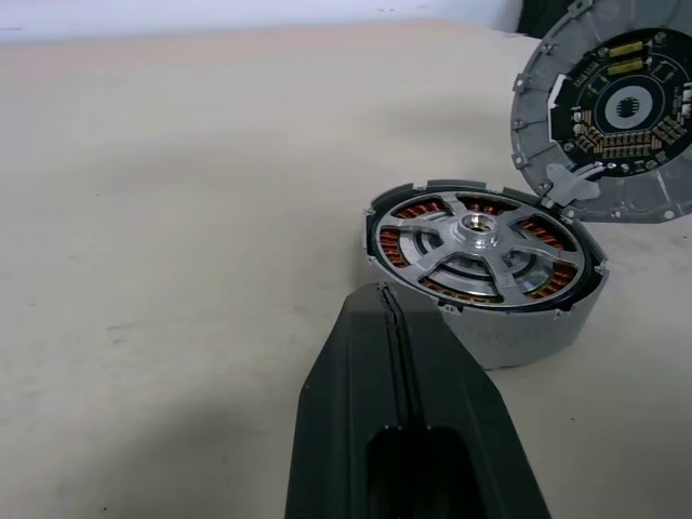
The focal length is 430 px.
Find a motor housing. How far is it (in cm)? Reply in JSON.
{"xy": [492, 314], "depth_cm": 13.0}
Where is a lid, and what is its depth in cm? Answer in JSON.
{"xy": [611, 114], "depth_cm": 15.0}
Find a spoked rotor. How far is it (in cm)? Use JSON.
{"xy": [476, 243], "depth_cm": 15.4}
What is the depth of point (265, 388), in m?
0.129
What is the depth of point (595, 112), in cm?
15.2
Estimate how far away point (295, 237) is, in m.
0.194
